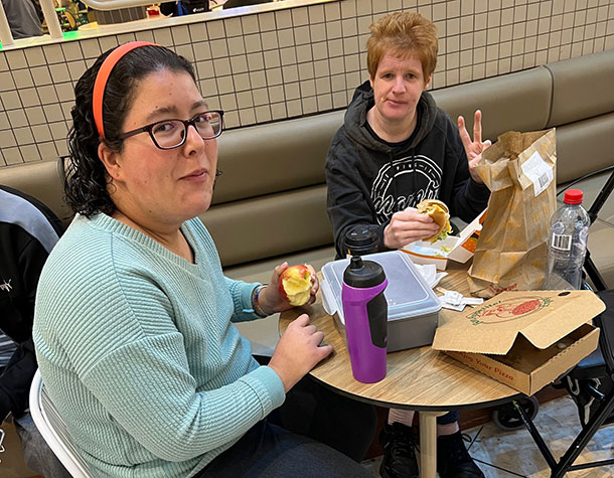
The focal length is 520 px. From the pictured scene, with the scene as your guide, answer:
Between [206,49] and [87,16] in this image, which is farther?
[87,16]

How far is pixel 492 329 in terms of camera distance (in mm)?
1054

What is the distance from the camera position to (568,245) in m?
1.26

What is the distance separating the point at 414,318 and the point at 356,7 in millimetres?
1651

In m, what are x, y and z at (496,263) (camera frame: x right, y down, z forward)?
(0.47, 0.06, 1.29)

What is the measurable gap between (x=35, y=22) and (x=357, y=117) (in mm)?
2822

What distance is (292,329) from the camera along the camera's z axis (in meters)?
1.20

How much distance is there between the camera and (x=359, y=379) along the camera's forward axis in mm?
1097

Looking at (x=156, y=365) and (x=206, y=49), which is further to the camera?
(x=206, y=49)

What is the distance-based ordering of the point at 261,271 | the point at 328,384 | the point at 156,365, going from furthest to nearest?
1. the point at 261,271
2. the point at 328,384
3. the point at 156,365

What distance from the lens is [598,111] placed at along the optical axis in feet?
8.87

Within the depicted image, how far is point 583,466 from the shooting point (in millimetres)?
1587

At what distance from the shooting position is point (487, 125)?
2441 millimetres

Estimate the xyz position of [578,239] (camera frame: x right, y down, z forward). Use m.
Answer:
(0.68, 0.00, 1.30)

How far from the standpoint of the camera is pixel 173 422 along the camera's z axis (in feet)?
3.06

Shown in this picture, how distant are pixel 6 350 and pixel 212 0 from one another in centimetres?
365

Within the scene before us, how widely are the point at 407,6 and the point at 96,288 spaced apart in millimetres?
2022

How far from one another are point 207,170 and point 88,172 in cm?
23

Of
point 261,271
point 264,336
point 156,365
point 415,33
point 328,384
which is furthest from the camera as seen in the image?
point 261,271

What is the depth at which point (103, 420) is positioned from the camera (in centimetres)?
98

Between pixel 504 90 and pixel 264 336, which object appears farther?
pixel 504 90

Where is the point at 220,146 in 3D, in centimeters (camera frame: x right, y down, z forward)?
(-35, -38, 214)

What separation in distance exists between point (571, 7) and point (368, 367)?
2426 mm
